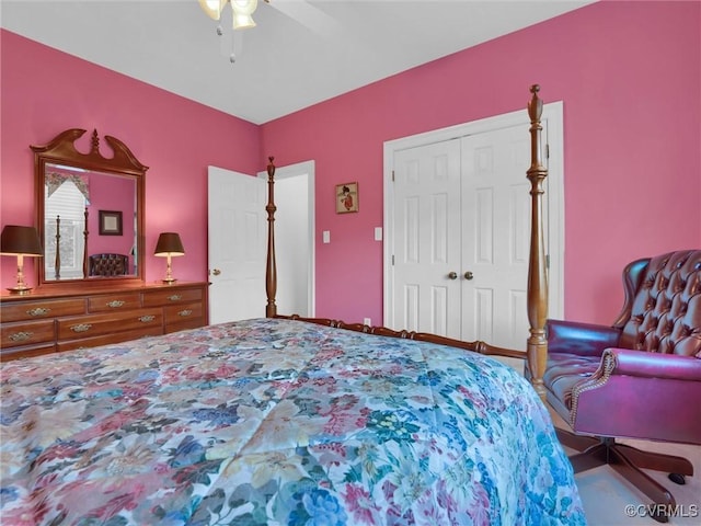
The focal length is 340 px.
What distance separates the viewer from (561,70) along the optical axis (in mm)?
2363

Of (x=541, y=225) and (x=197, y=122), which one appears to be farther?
(x=197, y=122)

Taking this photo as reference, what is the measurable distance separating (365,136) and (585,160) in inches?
72.4

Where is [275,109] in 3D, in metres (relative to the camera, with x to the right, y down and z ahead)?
(-0.83, -1.69, 3.78)

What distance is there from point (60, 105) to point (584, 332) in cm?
399

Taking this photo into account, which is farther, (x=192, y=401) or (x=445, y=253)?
(x=445, y=253)

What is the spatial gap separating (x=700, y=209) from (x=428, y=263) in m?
1.68

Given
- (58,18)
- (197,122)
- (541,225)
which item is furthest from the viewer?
(197,122)

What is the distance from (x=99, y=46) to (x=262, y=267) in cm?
237

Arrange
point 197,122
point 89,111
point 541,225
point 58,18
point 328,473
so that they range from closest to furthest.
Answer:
point 328,473 → point 541,225 → point 58,18 → point 89,111 → point 197,122

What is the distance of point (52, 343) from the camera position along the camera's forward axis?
87.7 inches

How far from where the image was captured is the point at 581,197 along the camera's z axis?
230cm

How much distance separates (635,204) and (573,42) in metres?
1.17

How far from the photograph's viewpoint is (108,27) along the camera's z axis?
2410mm

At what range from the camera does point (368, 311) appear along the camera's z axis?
3340 mm

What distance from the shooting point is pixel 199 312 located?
10.2ft

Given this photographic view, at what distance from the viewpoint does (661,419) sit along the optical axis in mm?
1371

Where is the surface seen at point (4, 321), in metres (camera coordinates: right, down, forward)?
(-2.08, 0.35, 2.06)

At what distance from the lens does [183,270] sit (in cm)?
345

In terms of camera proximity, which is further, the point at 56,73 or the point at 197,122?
the point at 197,122

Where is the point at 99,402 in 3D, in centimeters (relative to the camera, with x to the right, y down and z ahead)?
(-56, 31, 76)

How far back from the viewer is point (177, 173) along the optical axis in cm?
341

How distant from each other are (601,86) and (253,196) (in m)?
3.25
